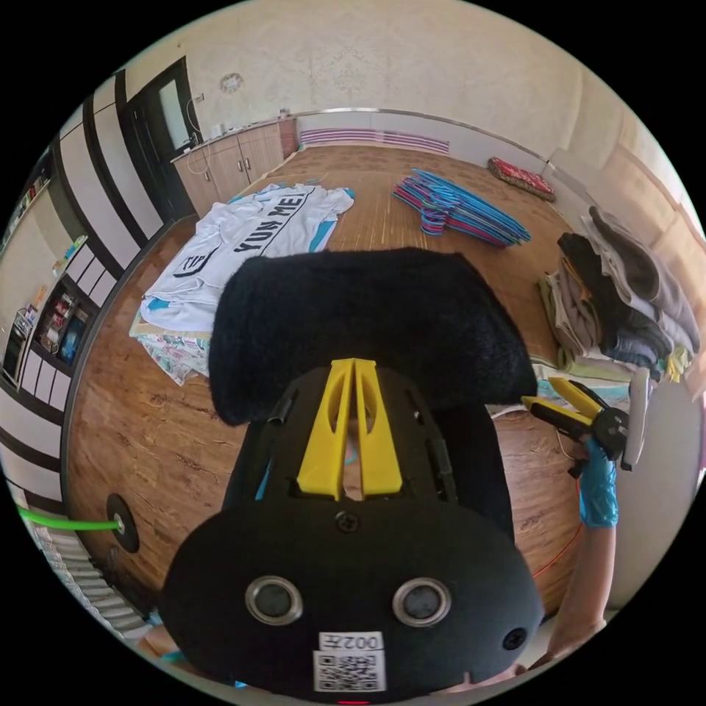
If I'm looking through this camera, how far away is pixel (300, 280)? ~36.2 centimeters
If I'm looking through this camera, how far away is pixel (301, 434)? ~7.6 centimeters
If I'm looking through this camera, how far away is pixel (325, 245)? ~48.8 centimeters
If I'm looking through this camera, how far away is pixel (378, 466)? ~6.6 centimeters
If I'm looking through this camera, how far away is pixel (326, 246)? ~48.7 centimeters
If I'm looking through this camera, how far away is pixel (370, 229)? ~52.9 centimeters
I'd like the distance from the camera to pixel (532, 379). ~27.9 centimeters
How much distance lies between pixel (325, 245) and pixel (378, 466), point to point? ~54.0 centimeters
